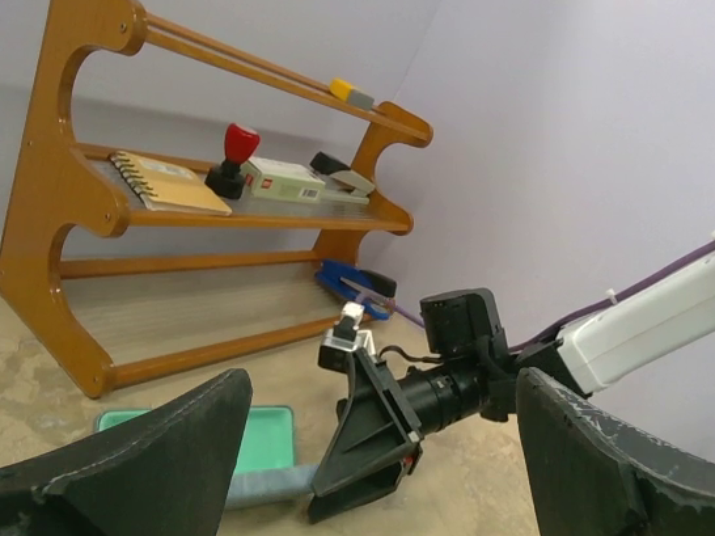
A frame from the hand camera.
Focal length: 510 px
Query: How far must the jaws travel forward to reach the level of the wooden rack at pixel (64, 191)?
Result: Looks like 26.6 cm.
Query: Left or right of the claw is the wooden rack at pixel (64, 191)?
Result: It's left for the wooden rack at pixel (64, 191).
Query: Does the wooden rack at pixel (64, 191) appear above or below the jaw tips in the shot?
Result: In the shot, the wooden rack at pixel (64, 191) is above the jaw tips.
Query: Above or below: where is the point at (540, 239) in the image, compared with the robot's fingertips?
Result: In the image, the point at (540, 239) is above the robot's fingertips.
